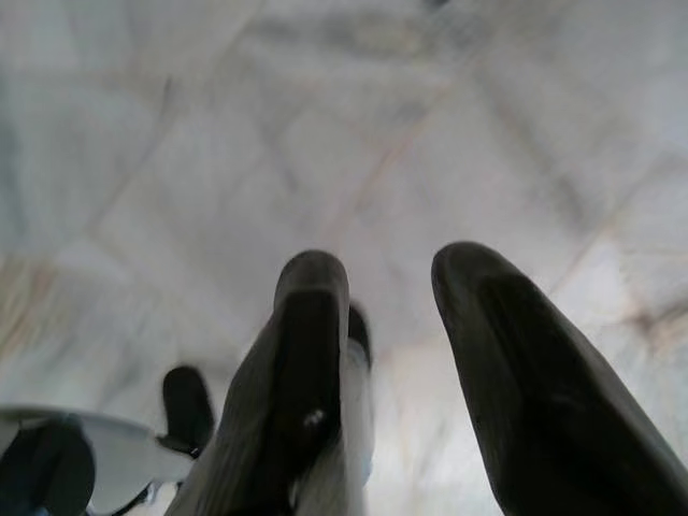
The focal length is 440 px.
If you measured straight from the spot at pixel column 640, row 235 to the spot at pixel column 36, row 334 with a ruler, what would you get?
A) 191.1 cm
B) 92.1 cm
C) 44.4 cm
B
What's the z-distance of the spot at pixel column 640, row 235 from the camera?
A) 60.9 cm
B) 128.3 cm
A
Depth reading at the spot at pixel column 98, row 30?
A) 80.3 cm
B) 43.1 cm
A
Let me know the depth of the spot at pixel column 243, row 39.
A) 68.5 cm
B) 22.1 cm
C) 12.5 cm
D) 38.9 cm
A
